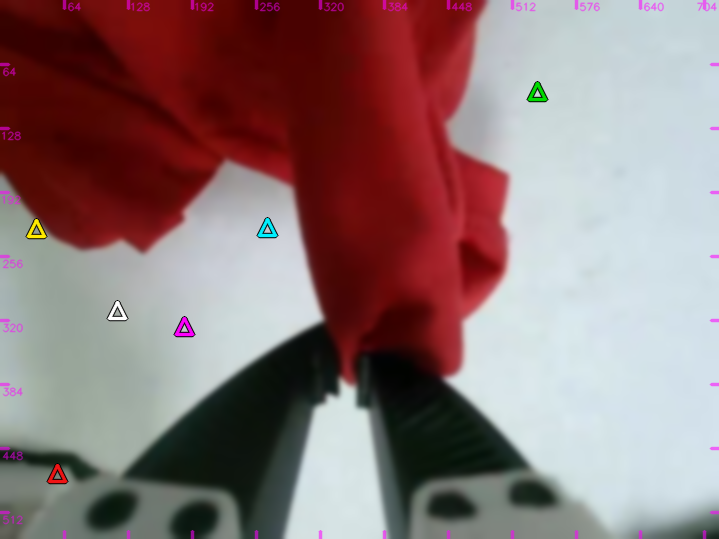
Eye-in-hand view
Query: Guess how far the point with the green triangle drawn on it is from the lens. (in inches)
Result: 6.6 inches
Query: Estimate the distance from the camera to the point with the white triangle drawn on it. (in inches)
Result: 7.1 inches
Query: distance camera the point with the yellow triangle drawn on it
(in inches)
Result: 6.6 inches
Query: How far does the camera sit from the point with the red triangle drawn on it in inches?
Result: 7.6 inches
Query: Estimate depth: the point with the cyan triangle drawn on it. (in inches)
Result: 6.9 inches
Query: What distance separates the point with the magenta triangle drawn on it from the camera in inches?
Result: 7.3 inches
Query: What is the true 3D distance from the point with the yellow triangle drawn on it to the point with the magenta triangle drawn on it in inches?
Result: 2.3 inches
